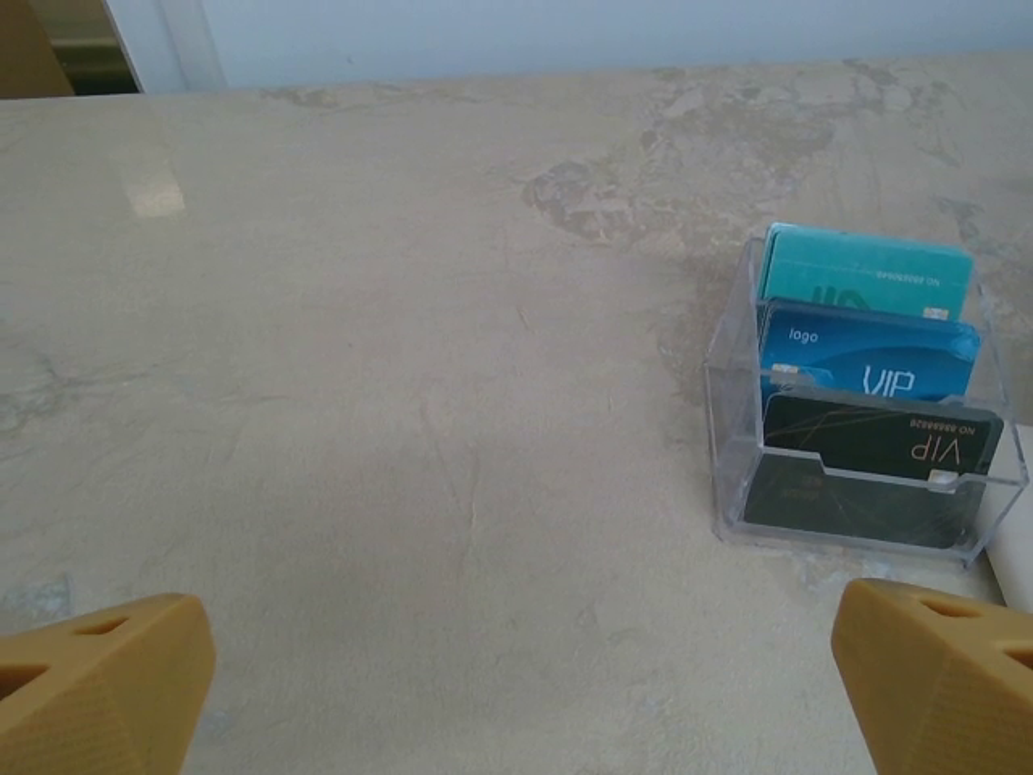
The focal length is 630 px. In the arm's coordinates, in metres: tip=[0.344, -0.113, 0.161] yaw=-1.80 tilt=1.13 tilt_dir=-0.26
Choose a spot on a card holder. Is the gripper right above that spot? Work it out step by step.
Card holder: pixel (933, 493)
Spot straight below the gripper: (479, 759)
Error right in the picture ≈ 0.168 m
Error up in the picture ≈ 0.085 m
Picture right, in the arm's axes = (cos(yaw), sin(yaw)) = (cos(-1.80), sin(-1.80)) = (-0.227, -0.974)
Picture up, in the arm's axes = (-sin(yaw), cos(yaw)) = (0.974, -0.227)
Move = error right * picture right + error up * picture up = 0.168 * (-0.227, -0.974) + 0.085 * (0.974, -0.227) = (0.045, -0.183) m
Target = tip + move = (0.344, -0.113) + (0.045, -0.183) = (0.389, -0.296) m
Distance to move = sqrt(0.045^2 + (-0.183)^2) = 0.188 m
Lined up (within 0.02 m)? 0.188 >= 0.02, so no
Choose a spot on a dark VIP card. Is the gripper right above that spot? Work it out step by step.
Dark VIP card: pixel (891, 436)
Spot straight below the gripper: (479, 759)
Error right in the picture ≈ 0.153 m
Error up in the picture ≈ 0.105 m
Picture right, in the arm's axes = (cos(yaw), sin(yaw)) = (cos(-1.80), sin(-1.80)) = (-0.227, -0.974)
Picture up, in the arm's axes = (-sin(yaw), cos(yaw)) = (0.974, -0.227)
Move = error right * picture right + error up * picture up = 0.153 * (-0.227, -0.974) + 0.105 * (0.974, -0.227) = (0.068, -0.173) m
Target = tip + move = (0.344, -0.113) + (0.068, -0.173) = (0.412, -0.286) m
Distance to move = sqrt(0.068^2 + (-0.173)^2) = 0.186 m
Lined up (within 0.02 m)? 0.186 >= 0.02, so no
